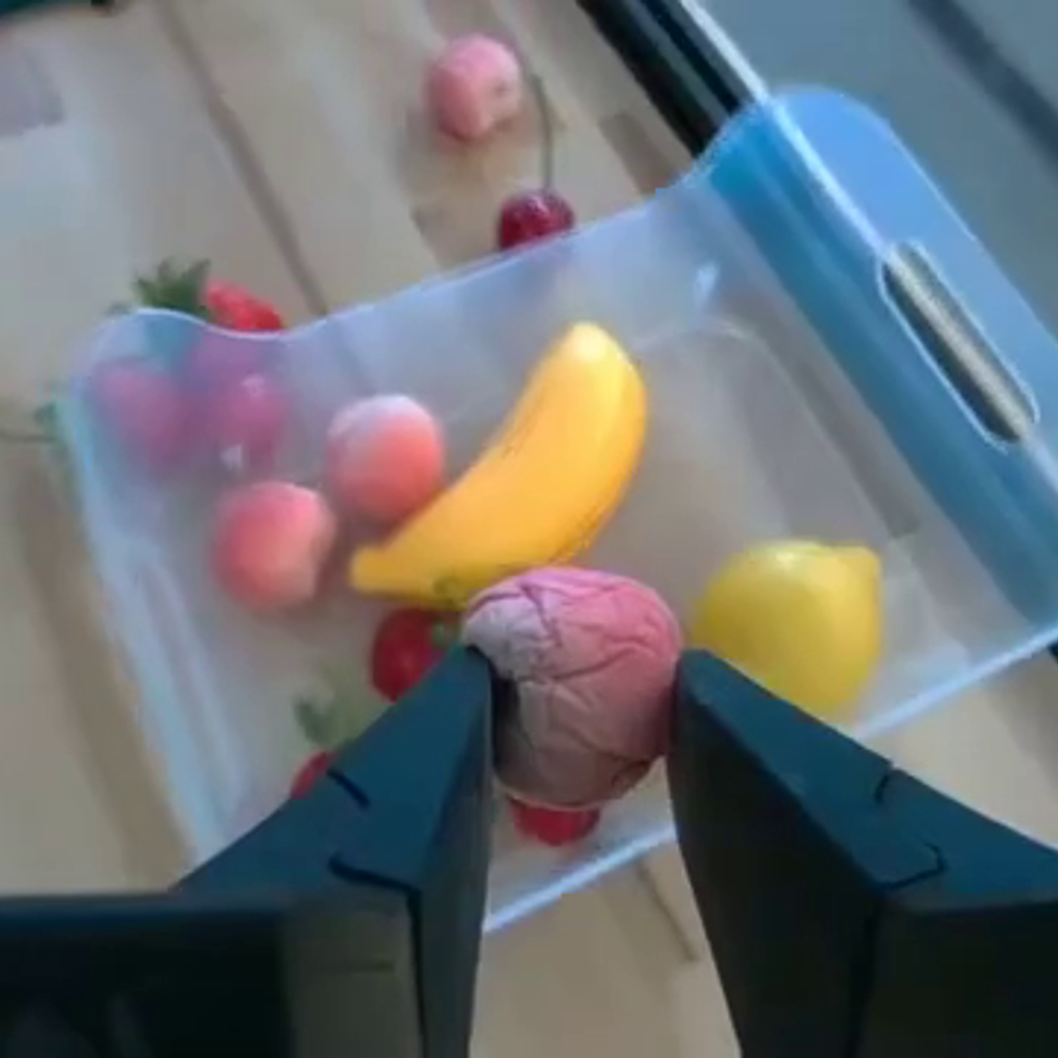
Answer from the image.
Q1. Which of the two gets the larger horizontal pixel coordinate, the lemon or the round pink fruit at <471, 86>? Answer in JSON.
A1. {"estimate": "the lemon"}

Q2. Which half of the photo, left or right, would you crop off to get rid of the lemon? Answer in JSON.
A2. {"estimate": "right"}

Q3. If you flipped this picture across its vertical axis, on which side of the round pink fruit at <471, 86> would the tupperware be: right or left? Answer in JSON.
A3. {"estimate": "left"}

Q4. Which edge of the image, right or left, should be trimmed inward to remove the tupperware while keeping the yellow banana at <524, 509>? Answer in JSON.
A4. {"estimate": "right"}

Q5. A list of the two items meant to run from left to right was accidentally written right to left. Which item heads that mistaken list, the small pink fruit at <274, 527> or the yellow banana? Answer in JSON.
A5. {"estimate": "the yellow banana"}

